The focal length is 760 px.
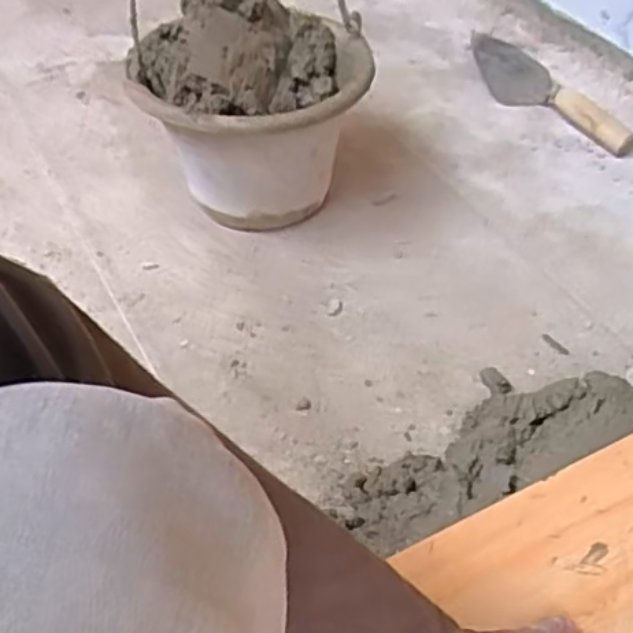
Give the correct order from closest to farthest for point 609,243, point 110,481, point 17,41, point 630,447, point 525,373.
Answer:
point 110,481
point 630,447
point 525,373
point 609,243
point 17,41

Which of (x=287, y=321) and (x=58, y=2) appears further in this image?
(x=58, y=2)

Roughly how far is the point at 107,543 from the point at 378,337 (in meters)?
0.619

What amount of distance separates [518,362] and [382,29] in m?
0.713

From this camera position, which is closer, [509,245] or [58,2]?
[509,245]

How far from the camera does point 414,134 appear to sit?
102.7 cm

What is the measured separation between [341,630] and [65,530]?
19.7 centimetres

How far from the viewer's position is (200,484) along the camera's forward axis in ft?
0.646

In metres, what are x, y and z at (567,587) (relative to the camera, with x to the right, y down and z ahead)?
(0.183, 0.196, 0.524)

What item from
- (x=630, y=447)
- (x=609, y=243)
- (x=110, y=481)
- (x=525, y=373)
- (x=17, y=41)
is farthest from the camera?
(x=17, y=41)

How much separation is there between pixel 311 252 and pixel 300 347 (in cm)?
14.1

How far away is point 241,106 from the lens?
79.0cm

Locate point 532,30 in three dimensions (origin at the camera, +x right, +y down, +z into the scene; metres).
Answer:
(0.328, -0.423, 1.215)

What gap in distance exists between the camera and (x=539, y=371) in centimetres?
72.7

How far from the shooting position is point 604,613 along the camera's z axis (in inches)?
19.96

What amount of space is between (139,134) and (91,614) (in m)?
0.963

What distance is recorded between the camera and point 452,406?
0.698 m

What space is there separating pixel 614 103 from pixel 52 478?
3.534ft

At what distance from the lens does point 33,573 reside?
0.508 ft

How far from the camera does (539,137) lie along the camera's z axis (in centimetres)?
101.0

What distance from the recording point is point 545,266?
83.8 centimetres

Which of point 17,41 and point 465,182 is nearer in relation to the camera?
point 465,182

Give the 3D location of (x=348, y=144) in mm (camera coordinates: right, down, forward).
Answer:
(43, -211, 1006)
